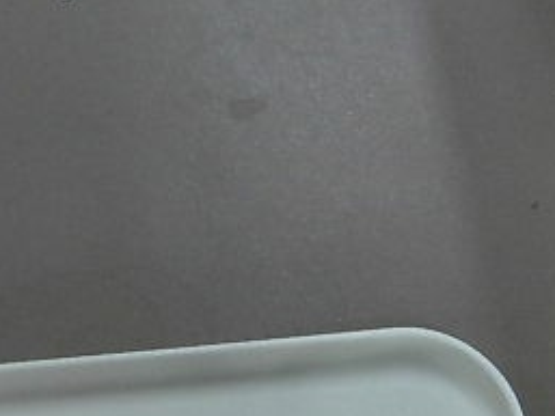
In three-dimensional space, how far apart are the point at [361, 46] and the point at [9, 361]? 16.5 cm
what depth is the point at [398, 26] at 36.5 cm
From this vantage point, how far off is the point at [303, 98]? 35.5 cm
